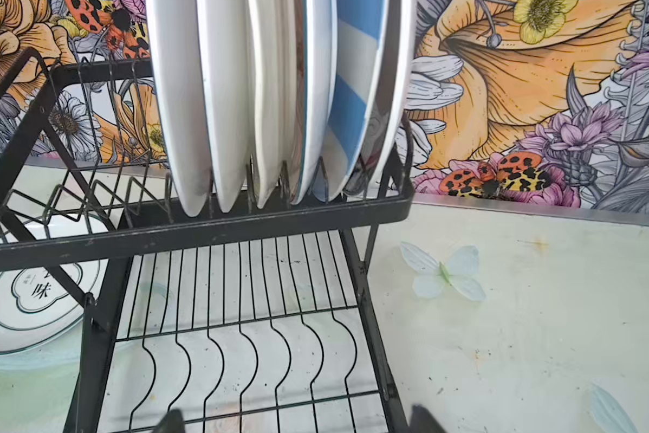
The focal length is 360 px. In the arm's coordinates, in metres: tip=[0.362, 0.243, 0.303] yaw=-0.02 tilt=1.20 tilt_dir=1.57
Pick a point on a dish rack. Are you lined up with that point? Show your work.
Dish rack: pixel (214, 346)
Going straight down, the gripper lands: below the picture
Offset right in the picture ≈ -0.098 m
Offset up in the picture ≈ 0.148 m
Picture right, in the arm's axes = (cos(yaw), sin(yaw)) = (cos(-0.02), sin(-0.02)) = (1.000, -0.020)
Picture up, in the arm's axes = (-sin(yaw), cos(yaw)) = (0.020, 1.000)
Move = offset right × picture right + offset up × picture up = -0.098 × (1.000, -0.020) + 0.148 × (0.020, 1.000) = (-0.095, 0.150) m
Target = tip + move = (0.362, 0.243) + (-0.095, 0.150) = (0.267, 0.393) m
Length of the move = √((-0.095)² + 0.150²) = 0.178 m
Lined up (within 0.02 m)? 0.178 ≥ 0.02, so no
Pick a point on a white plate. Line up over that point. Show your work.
White plate: pixel (170, 2)
Going straight down, the gripper lands: below the picture
Offset right in the picture ≈ -0.047 m
Offset up in the picture ≈ 0.132 m
Picture right, in the arm's axes = (cos(yaw), sin(yaw)) = (cos(-0.02), sin(-0.02)) = (1.000, -0.020)
Picture up, in the arm's axes = (-sin(yaw), cos(yaw)) = (0.020, 1.000)
Move = offset right × picture right + offset up × picture up = -0.047 × (1.000, -0.020) + 0.132 × (0.020, 1.000) = (-0.044, 0.133) m
Target = tip + move = (0.362, 0.243) + (-0.044, 0.133) = (0.318, 0.376) m
Length of the move = √((-0.044)² + 0.133²) = 0.140 m
Lined up before the move (within 0.02 m)? 0.140 ≥ 0.02, so no
